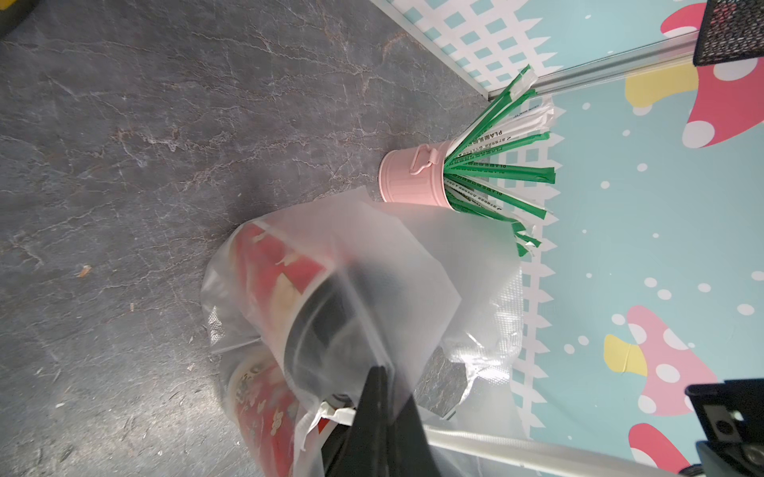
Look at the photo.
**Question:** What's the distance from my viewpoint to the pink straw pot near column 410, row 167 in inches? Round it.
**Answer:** 14 inches.

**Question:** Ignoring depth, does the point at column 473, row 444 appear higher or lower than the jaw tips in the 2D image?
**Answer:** Lower.

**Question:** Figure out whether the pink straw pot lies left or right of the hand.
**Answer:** Right.

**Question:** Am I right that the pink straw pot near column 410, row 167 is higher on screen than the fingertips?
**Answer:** Yes.

